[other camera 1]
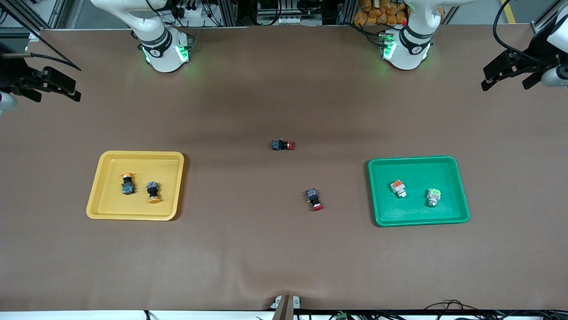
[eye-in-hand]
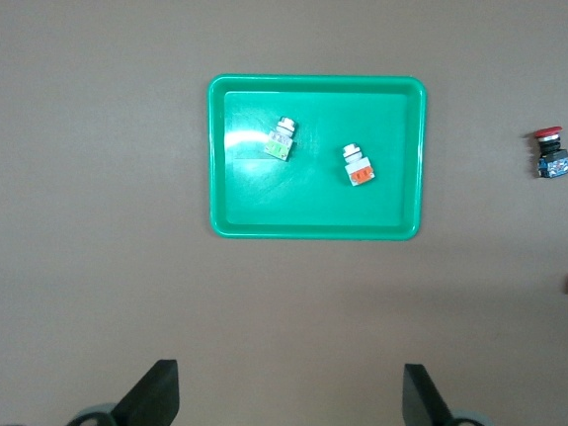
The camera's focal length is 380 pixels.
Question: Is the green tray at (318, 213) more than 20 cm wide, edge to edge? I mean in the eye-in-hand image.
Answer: Yes.

